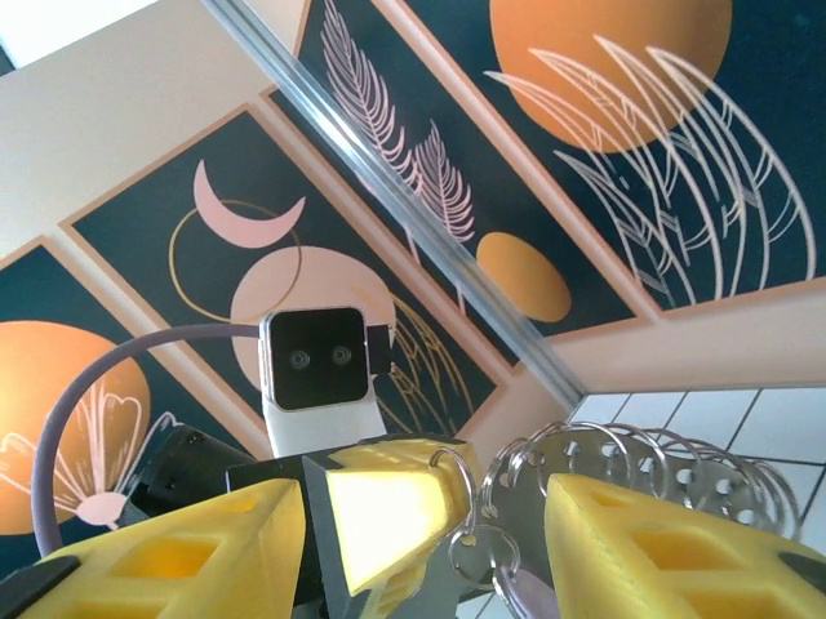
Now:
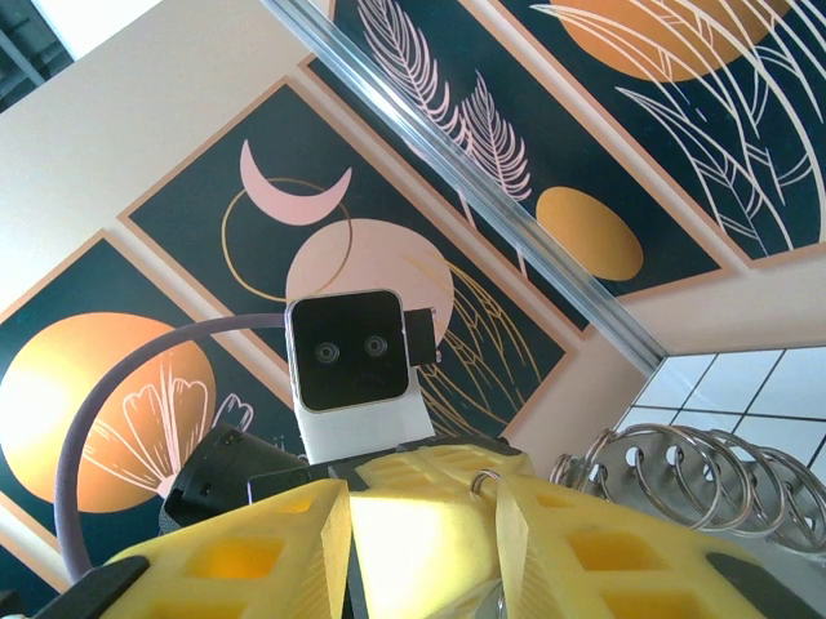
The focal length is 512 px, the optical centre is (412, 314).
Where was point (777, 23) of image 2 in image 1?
[685, 118]
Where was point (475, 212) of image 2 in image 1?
[420, 249]
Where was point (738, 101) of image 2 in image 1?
[654, 175]
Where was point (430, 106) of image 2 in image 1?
[385, 147]
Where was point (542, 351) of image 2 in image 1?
[475, 384]
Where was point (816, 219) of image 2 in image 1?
[712, 280]
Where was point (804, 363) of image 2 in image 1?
[703, 404]
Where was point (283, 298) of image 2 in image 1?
[227, 318]
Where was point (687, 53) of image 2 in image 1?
[614, 130]
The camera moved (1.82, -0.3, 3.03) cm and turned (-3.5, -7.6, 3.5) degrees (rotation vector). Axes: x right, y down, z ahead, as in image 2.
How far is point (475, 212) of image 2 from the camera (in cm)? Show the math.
Match in image 1: (420, 249)
Lens distortion: small
With the camera's turn undone = (420, 249) rotated by (3.5, 7.6, -3.5) degrees = (484, 214)
Disparity in x = 484 - 475 = 9 px, too small to triangulate
Depth ≈ 81.6 cm
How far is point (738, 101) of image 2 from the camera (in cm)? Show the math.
Match in image 1: (654, 175)
Lens distortion: small
With the camera's turn undone = (654, 175) rotated by (3.5, 7.6, -3.5) degrees = (738, 110)
Disparity in y = 110 - 101 = 9 px, too small to triangulate
Depth ≈ 44.0 cm
